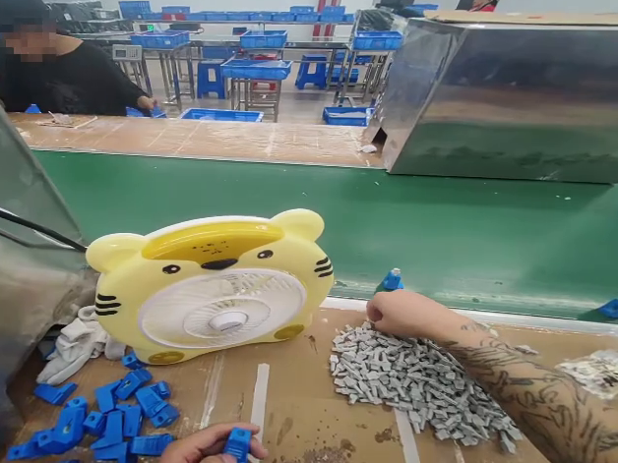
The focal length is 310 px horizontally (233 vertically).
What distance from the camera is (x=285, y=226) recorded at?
10.74 inches

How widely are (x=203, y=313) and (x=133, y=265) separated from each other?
0.353 feet

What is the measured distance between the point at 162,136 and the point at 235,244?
101.2cm

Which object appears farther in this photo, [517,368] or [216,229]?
[517,368]

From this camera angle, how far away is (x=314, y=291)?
1.174 feet

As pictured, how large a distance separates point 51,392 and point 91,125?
1.226 m

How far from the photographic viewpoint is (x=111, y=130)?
1.054 m

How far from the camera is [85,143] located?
3.026 ft

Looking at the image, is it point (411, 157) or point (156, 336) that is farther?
point (411, 157)

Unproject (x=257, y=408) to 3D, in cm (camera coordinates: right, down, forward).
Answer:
(-6.3, 29.0, 35.6)

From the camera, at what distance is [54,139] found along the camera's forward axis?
92.5cm

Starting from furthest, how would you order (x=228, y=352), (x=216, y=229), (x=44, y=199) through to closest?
(x=228, y=352)
(x=44, y=199)
(x=216, y=229)

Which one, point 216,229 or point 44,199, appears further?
point 44,199

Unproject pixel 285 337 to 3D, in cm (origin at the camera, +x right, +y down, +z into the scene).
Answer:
(-3.3, 19.8, 42.3)

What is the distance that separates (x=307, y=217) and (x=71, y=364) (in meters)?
0.389

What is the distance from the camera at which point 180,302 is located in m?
0.276

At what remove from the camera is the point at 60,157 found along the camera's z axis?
36.28 inches

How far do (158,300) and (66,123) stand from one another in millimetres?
1247

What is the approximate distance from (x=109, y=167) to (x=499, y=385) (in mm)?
1177

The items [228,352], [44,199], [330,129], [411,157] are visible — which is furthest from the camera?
[330,129]

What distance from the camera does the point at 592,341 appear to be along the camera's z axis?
55.5 cm

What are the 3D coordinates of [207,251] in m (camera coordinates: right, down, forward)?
(-0.081, 0.021, 0.235)

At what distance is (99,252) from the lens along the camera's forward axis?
21.3 centimetres
